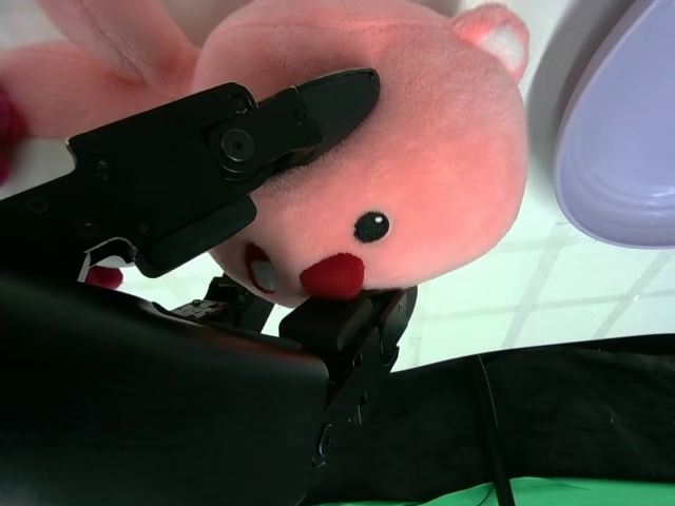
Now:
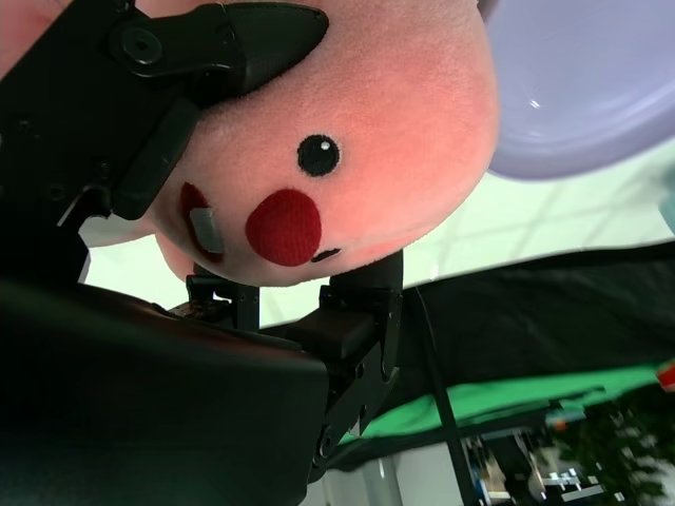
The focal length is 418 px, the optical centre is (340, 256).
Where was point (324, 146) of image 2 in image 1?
moved
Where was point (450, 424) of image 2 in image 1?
out of view
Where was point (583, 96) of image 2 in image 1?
out of view
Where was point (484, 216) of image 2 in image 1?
[569, 285]
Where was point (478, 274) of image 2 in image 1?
[550, 349]
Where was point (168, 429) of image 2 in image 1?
on the gripper
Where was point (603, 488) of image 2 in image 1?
out of view
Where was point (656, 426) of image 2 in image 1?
out of view
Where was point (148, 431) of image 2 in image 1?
on the gripper
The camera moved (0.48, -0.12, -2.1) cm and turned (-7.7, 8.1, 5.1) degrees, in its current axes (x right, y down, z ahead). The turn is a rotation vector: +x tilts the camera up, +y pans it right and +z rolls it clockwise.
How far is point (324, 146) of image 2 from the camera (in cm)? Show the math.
In image 1: it moved, so can't triangulate
Depth: about 8.3 cm
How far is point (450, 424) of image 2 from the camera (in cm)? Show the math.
In image 1: out of view, so can't triangulate
Depth: about 75.5 cm
